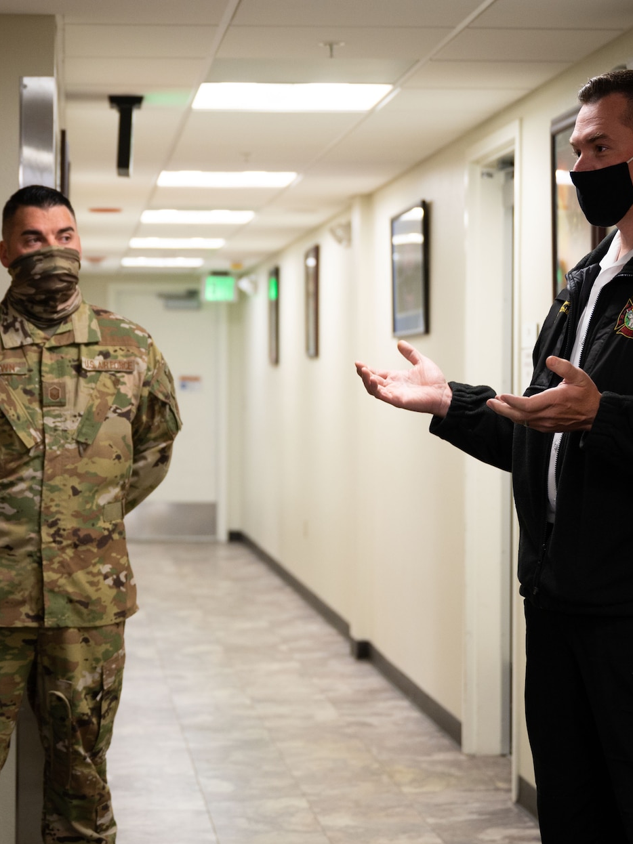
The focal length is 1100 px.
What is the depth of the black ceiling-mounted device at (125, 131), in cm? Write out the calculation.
Endpoints: (125, 94), (125, 176)
True size ≈ 29.3 cm
Size in pixels = 176 − 94 = 82 px
Distance = focal length × true size / size in pixels = 1100 × 29.3 / 82 = 393.0 cm
